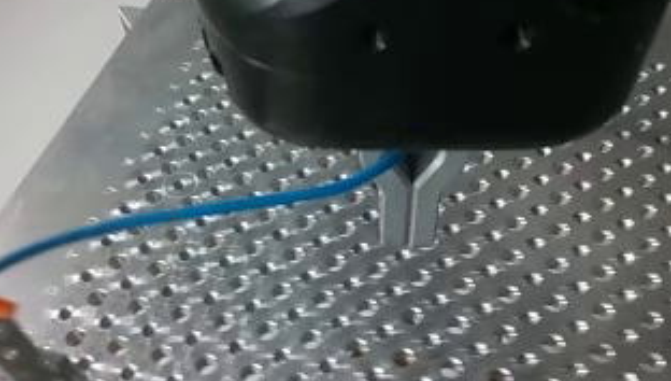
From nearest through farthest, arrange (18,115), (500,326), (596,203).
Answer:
(500,326) < (596,203) < (18,115)

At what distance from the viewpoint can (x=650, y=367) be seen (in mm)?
264

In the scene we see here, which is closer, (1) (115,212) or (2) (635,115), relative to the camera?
(1) (115,212)

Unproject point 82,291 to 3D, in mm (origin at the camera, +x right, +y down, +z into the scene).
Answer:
(-113, 46, 299)

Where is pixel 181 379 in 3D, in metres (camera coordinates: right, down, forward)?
(-0.064, 0.078, 0.273)

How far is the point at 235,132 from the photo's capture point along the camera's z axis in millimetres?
356

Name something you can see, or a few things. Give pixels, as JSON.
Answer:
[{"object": "blue cable", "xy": [218, 205]}]

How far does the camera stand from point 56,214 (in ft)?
1.083

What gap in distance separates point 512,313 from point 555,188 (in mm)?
77

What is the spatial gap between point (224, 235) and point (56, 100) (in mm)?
996

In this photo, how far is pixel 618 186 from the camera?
0.324 m

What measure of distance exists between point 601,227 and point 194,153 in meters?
0.208

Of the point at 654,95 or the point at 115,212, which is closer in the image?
the point at 115,212

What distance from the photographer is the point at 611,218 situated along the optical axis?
31.1cm

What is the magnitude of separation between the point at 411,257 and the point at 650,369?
110mm

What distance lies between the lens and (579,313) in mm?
281

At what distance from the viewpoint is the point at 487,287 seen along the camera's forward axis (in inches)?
11.49

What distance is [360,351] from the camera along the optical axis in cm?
27.9
